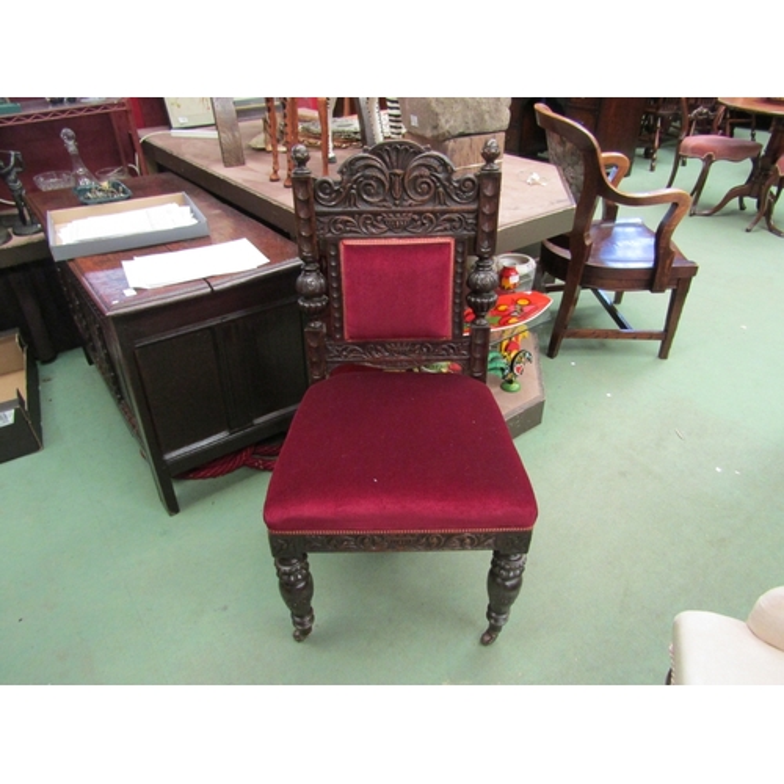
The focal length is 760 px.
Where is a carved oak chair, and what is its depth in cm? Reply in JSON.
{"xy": [381, 386], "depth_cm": 169.4}
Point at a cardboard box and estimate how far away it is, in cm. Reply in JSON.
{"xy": [124, 239], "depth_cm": 189.9}
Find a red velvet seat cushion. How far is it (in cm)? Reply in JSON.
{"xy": [399, 460], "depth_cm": 149.6}
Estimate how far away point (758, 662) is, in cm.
127.3
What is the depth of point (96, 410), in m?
2.371
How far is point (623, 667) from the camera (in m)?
1.628
